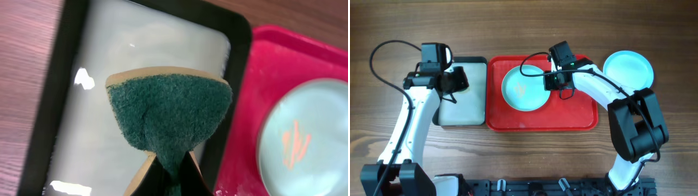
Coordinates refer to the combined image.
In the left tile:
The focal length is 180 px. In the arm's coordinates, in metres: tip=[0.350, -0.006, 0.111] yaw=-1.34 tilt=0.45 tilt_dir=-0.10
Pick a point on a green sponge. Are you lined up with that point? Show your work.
Green sponge: at (169, 109)
Where the gripper would land: (172, 160)
Gap right in the picture ≈ -0.004 m
Gap up in the picture ≈ 0.029 m
Picture right, in the arm's axes = (cos(yaw), sin(yaw)) = (cos(-1.34), sin(-1.34)) = (0.229, -0.973)
Picture up, in the arm's axes = (-sin(yaw), cos(yaw)) = (0.973, 0.229)
Move = gap right × picture right + gap up × picture up = -0.004 × (0.229, -0.973) + 0.029 × (0.973, 0.229) = (0.027, 0.011) m
New position = tip + move = (0.350, -0.006) + (0.027, 0.011) = (0.377, 0.005) m
Distance to move = √(0.027² + 0.011²) = 0.029 m
Lined up (within 0.02 m)? 0.029 ≥ 0.02, so no
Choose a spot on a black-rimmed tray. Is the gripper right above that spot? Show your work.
Black-rimmed tray: at (93, 60)
Where the gripper would land: (172, 160)
Gap right in the picture ≈ -0.075 m
Gap up in the picture ≈ 0.073 m
Picture right, in the arm's axes = (cos(yaw), sin(yaw)) = (cos(-1.34), sin(-1.34)) = (0.229, -0.973)
Picture up, in the arm's axes = (-sin(yaw), cos(yaw)) = (0.973, 0.229)
Move = gap right × picture right + gap up × picture up = -0.075 × (0.229, -0.973) + 0.073 × (0.973, 0.229) = (0.054, 0.090) m
New position = tip + move = (0.350, -0.006) + (0.054, 0.090) = (0.404, 0.084) m
Distance to move = √(0.054² + 0.090²) = 0.105 m
Lined up (within 0.02 m)? 0.105 ≥ 0.02, so no
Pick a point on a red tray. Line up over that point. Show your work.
Red tray: at (255, 76)
Where the gripper would land: (172, 160)
Gap right in the picture ≈ 0.128 m
Gap up in the picture ≈ 0.060 m
Picture right, in the arm's axes = (cos(yaw), sin(yaw)) = (cos(-1.34), sin(-1.34)) = (0.229, -0.973)
Picture up, in the arm's axes = (-sin(yaw), cos(yaw)) = (0.973, 0.229)
Move = gap right × picture right + gap up × picture up = 0.128 × (0.229, -0.973) + 0.060 × (0.973, 0.229) = (0.088, -0.111) m
New position = tip + move = (0.350, -0.006) + (0.088, -0.111) = (0.438, -0.117) m
Distance to move = √(0.088² + (-0.111)²) = 0.142 m
Already lined up (within 0.02 m)? 0.142 ≥ 0.02, so no
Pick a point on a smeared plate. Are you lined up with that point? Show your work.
Smeared plate: at (304, 135)
Where the gripper would land: (172, 160)
Gap right in the picture ≈ 0.208 m
Gap up in the picture ≈ -0.022 m (measured parallel to the ground, though from here the point appears above the landing spot)
Picture right, in the arm's axes = (cos(yaw), sin(yaw)) = (cos(-1.34), sin(-1.34)) = (0.229, -0.973)
Picture up, in the arm's axes = (-sin(yaw), cos(yaw)) = (0.973, 0.229)
Move = gap right × picture right + gap up × picture up = 0.208 × (0.229, -0.973) + (-0.022) × (0.973, 0.229) = (0.026, -0.207) m
New position = tip + move = (0.350, -0.006) + (0.026, -0.207) = (0.376, -0.213) m
Distance to move = √(0.026² + (-0.207)²) = 0.209 m
Lined up (within 0.02 m)? 0.209 ≥ 0.02, so no
